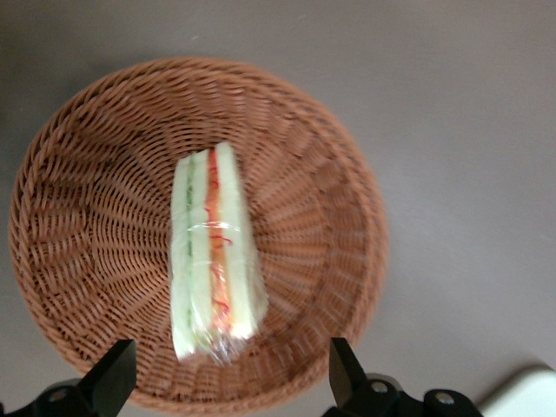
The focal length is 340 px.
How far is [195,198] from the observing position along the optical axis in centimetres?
24.2

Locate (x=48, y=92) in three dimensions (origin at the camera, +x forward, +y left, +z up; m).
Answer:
(0.292, 0.203, 0.105)

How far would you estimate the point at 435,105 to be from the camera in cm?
30.0

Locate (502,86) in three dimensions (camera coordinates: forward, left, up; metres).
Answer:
(0.297, -0.197, 0.112)

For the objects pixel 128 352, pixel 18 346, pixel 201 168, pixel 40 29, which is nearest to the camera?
pixel 128 352

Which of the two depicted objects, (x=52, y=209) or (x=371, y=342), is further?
(x=371, y=342)

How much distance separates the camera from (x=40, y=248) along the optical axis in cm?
27.1

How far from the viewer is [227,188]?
0.243m

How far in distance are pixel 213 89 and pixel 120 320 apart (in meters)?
0.226

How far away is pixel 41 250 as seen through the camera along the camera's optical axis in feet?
0.892

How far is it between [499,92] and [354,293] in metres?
0.221

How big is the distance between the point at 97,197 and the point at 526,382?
1.521 feet

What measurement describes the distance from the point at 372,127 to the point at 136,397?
1.029ft

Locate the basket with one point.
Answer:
(330, 200)

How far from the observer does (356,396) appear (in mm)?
105

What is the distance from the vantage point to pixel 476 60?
11.53 inches

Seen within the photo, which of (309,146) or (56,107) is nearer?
(309,146)

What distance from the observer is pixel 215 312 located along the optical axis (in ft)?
0.664
